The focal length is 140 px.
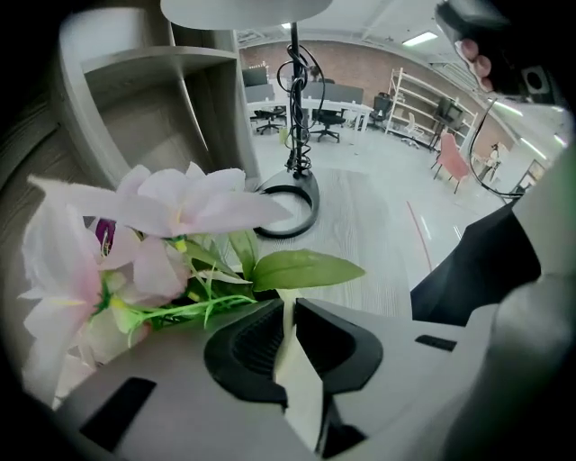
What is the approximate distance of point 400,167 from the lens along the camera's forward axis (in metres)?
1.734

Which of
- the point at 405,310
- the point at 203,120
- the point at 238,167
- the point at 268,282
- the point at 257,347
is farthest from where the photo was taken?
the point at 238,167

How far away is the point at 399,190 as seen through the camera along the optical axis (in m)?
1.417

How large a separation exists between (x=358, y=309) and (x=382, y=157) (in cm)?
270.9

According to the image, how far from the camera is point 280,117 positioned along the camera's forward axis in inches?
93.97

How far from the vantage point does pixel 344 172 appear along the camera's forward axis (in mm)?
352

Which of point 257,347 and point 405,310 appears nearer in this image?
point 257,347

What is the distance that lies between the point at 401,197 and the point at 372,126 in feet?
9.309

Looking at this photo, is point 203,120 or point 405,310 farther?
point 203,120

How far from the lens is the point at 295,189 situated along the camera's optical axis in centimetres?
29.4

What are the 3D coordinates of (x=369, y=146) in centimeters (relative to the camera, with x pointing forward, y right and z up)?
(212.2, 153.7, 163.4)

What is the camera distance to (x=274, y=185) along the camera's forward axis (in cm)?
29.5

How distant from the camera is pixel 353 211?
0.874 ft

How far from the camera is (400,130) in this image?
2.382m

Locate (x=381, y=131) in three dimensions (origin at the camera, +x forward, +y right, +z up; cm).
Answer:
(269.6, 243.1, 263.8)

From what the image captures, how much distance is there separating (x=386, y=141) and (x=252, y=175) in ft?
11.712

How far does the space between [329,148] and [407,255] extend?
1.960m

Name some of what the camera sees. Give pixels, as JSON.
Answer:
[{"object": "pink blooms", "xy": [163, 212]}, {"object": "green leaf", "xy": [306, 269]}]
